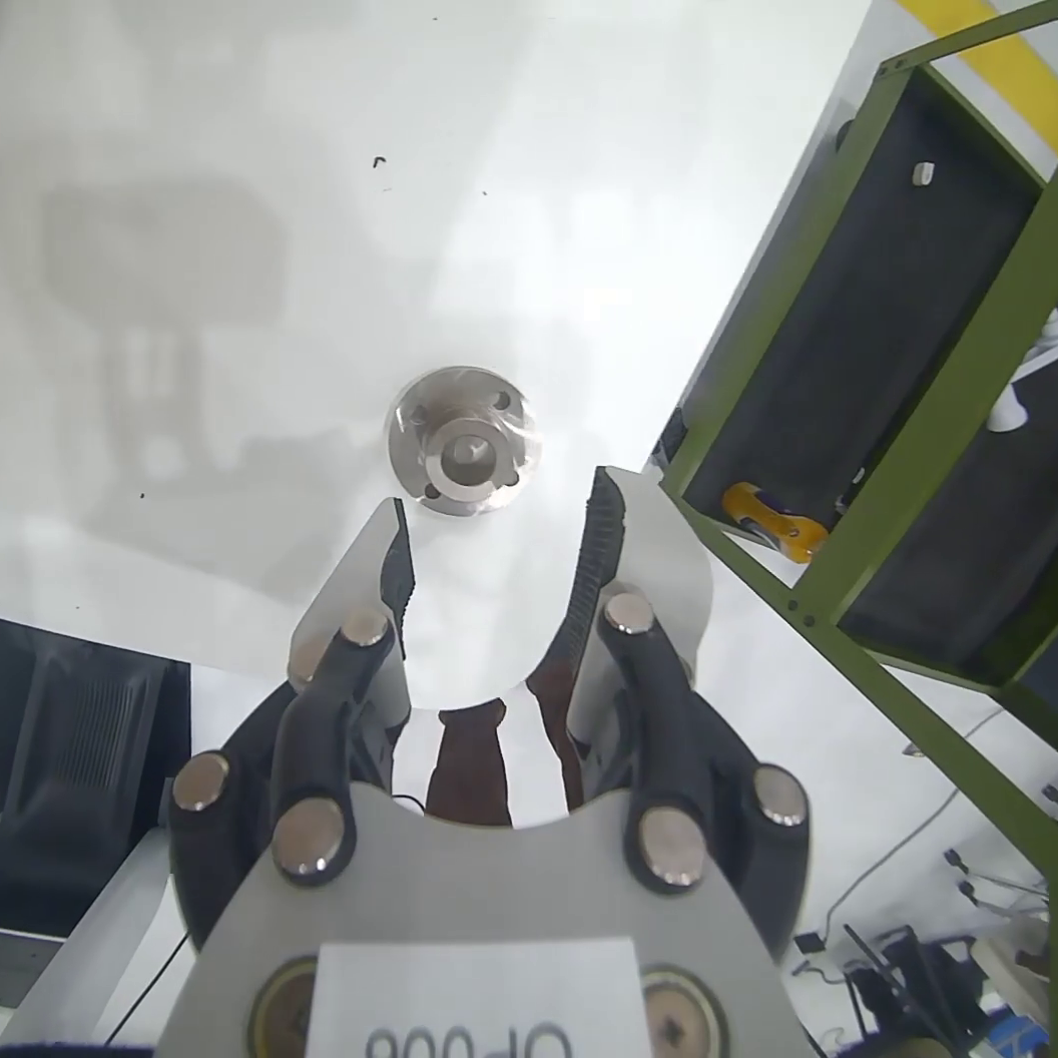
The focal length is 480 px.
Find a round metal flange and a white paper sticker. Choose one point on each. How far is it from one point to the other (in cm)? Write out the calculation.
Round metal flange: at (464, 442), depth ~ 17.5 cm
White paper sticker: at (548, 997), depth ~ 4.5 cm
Gap in the image plane ~ 7.6 cm
Depth gap = 17.5 - 4.5 = 13.0 cm
Distance = sqrt(gap in the image plane**2 + depth gap**2) = sqrt(7.6**2 + 13.0**2) = 15.1 cm
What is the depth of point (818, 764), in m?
1.363
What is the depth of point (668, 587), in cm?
9.3
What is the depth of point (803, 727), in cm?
128.2
